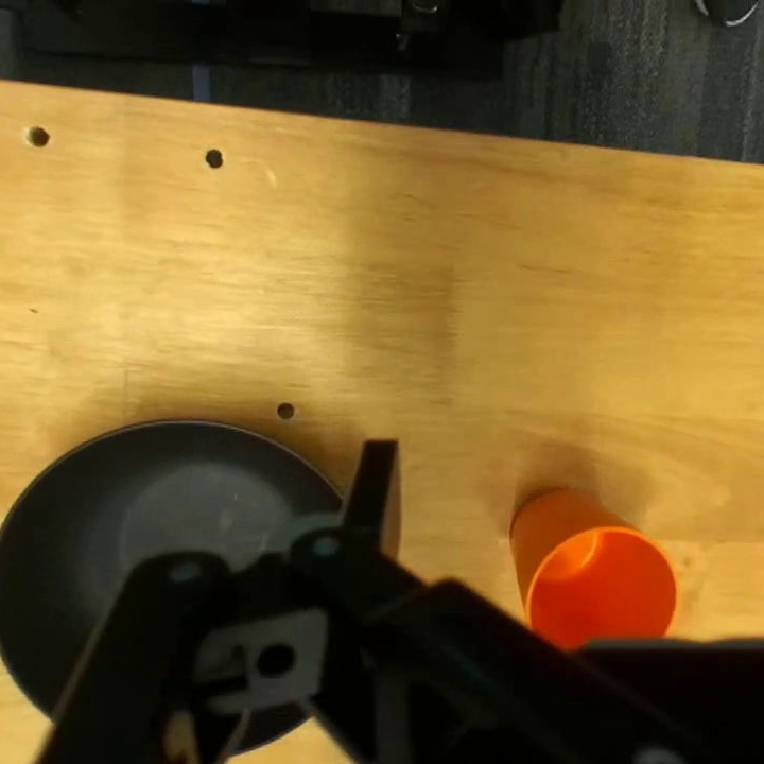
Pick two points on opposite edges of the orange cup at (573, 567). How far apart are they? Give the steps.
Physical size ≈ 7.7 cm
Edge pixels: (517, 575), (666, 556)
Size in pixels = sqrt((666 - 517)^2 + (575 - 556)^2) = 150 px
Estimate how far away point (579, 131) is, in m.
1.20
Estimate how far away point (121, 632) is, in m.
0.10
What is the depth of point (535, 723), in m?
0.07
